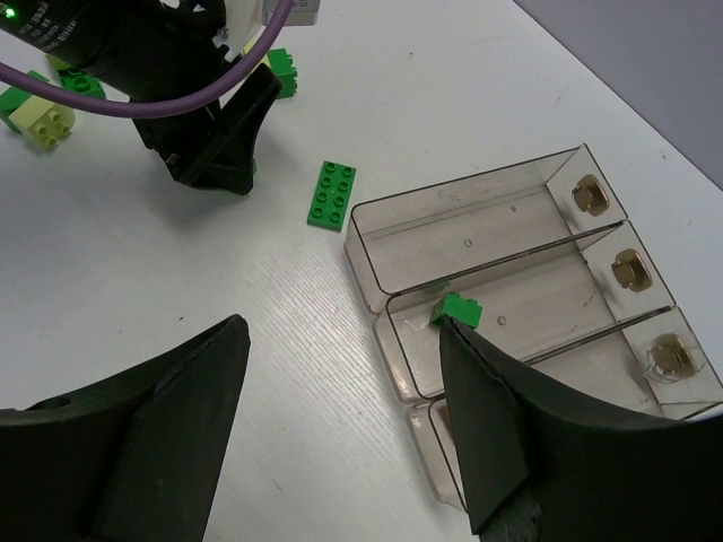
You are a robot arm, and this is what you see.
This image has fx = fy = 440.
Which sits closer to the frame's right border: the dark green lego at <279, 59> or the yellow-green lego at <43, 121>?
the dark green lego
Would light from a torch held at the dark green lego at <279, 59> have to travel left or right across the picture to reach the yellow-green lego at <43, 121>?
left
